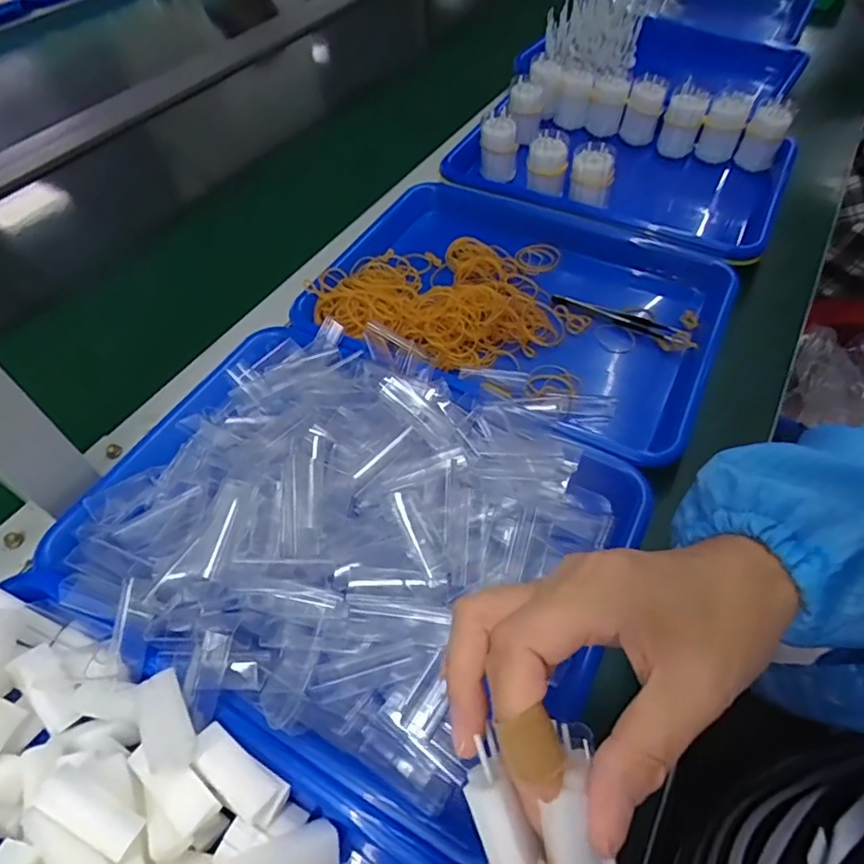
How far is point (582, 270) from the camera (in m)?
0.486
